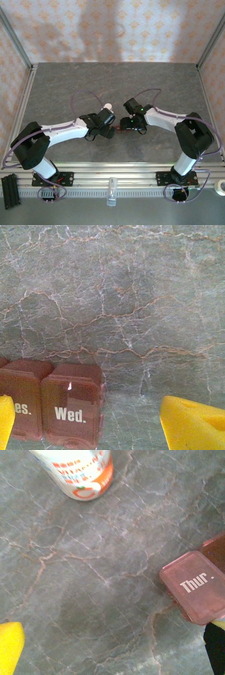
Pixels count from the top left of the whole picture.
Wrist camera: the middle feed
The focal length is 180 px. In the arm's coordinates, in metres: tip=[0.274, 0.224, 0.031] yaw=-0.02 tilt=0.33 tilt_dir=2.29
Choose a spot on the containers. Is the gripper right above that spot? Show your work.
Containers: pixel (28, 393)
Going straight down, the gripper lands at: (86, 404)
Error right in the image ≈ -0.027 m
Error up in the image ≈ 0.007 m
Image right, in the arm's axes = (cos(yaw), sin(yaw)) = (cos(-0.02), sin(-0.02)) = (1.000, -0.020)
Image up, in the arm's axes = (-sin(yaw), cos(yaw)) = (0.020, 1.000)
Move = error right × image right + error up × image up = -0.027 × (1.000, -0.020) + 0.007 × (0.020, 1.000) = (-0.027, 0.008) m
Target = tip + move = (0.274, 0.224) + (-0.027, 0.008) = (0.247, 0.232) m
Length of the move = √((-0.027)² + 0.008²) = 0.028 m
Lined up (within 0.02 m)? 0.028 ≥ 0.02, so no
